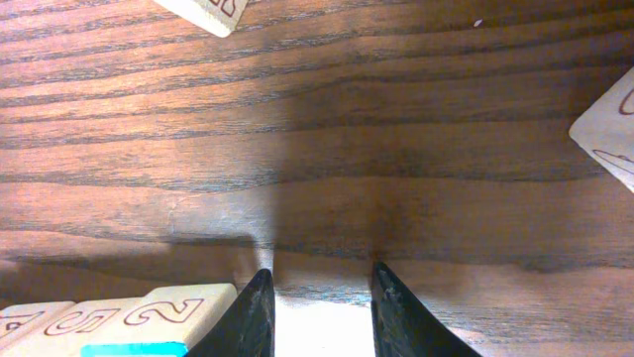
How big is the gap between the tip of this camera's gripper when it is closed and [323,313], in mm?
11

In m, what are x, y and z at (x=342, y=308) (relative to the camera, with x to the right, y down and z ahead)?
(0.009, 0.041, 0.100)

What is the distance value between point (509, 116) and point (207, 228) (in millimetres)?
94

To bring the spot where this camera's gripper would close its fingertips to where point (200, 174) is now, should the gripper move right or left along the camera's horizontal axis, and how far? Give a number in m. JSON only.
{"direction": "left", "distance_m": 0.035}

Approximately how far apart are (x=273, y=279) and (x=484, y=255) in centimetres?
6.3

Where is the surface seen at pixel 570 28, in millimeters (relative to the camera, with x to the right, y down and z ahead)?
(65, -38, 81)

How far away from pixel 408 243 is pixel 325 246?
0.081 ft

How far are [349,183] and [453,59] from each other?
1.74 inches

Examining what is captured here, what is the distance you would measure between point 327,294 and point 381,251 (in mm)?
22

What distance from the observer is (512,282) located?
0.092 metres

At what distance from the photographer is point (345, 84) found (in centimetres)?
9.1

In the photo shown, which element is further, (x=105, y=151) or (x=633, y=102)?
(x=105, y=151)

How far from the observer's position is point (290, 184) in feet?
0.319

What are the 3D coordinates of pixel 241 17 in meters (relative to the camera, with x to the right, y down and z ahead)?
(-0.021, -0.046, 0.092)

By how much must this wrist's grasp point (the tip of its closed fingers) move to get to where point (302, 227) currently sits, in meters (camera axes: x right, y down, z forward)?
(-0.003, -0.019, 0.004)

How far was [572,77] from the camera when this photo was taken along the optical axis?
0.270ft

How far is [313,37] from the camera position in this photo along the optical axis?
90 mm

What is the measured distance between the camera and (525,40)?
83 millimetres

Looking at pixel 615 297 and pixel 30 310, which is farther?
pixel 30 310

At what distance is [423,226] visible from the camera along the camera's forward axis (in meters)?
0.093

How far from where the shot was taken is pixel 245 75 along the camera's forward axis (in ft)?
0.311

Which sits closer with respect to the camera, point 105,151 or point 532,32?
point 532,32

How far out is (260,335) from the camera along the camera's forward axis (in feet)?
0.250

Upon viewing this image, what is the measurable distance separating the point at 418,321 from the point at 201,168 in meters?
0.074
